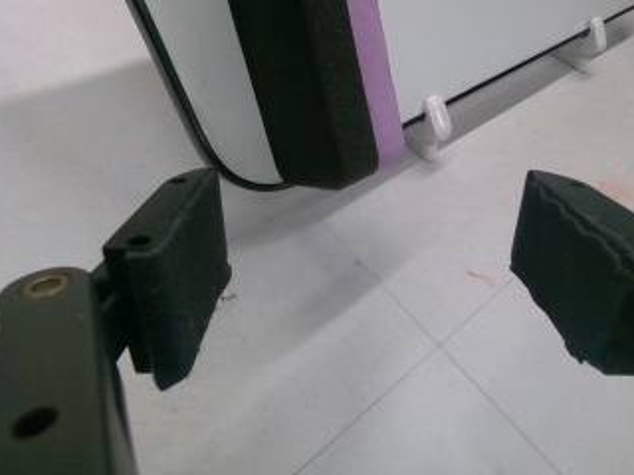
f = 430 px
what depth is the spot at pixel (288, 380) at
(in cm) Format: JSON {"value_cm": 16.1}
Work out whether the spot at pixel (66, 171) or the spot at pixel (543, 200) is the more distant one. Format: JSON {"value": "spot at pixel (66, 171)"}
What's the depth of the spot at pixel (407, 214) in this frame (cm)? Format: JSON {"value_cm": 21.2}
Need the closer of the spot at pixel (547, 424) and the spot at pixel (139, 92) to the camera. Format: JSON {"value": "spot at pixel (547, 424)"}
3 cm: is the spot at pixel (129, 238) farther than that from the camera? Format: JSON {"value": true}
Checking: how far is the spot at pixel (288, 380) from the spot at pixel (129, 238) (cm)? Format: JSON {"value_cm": 10.1}
